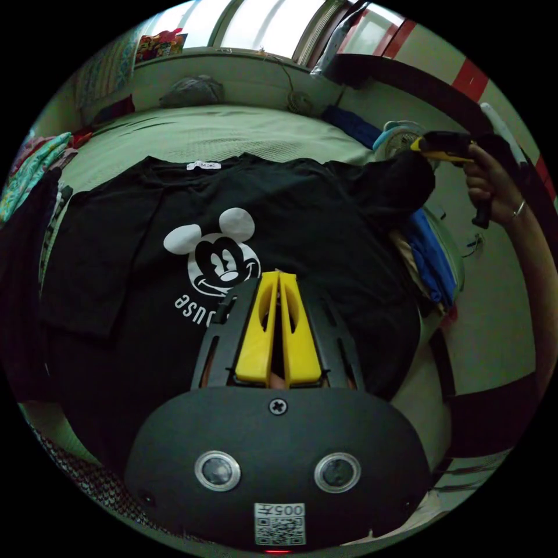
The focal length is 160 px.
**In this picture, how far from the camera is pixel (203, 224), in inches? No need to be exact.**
9 in.

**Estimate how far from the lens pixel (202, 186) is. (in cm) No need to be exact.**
28 cm.

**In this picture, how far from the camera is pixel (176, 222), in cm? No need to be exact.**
23 cm.

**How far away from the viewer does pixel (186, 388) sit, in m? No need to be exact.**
0.15 m.

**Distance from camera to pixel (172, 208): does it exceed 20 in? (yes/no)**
No.

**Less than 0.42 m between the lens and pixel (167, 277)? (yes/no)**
Yes.

